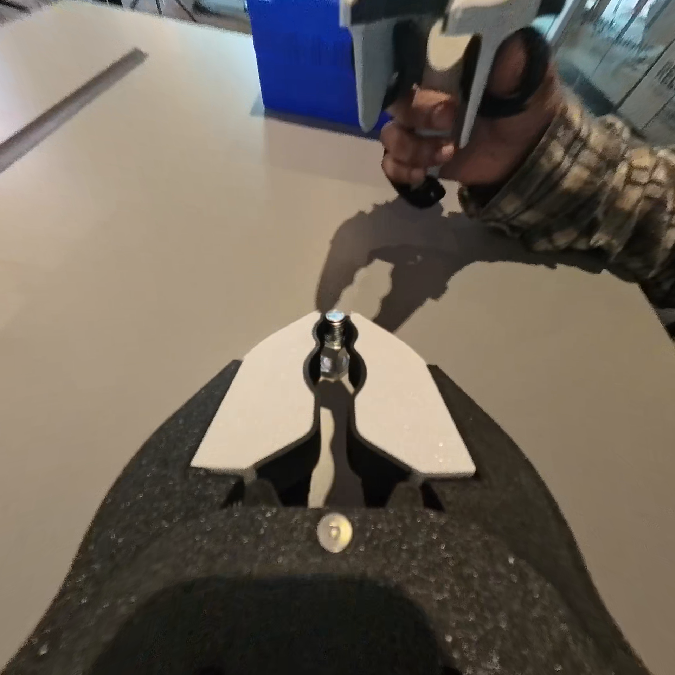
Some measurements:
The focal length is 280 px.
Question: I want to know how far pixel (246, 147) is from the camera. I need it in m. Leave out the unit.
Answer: 0.301

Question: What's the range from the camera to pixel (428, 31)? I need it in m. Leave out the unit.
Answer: 0.157

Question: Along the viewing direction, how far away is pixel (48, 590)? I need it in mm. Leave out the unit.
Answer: 118

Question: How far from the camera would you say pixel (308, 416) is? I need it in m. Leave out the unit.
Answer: 0.075

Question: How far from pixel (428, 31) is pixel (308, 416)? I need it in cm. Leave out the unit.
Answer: 21.4

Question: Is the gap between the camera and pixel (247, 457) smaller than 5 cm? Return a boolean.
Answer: False

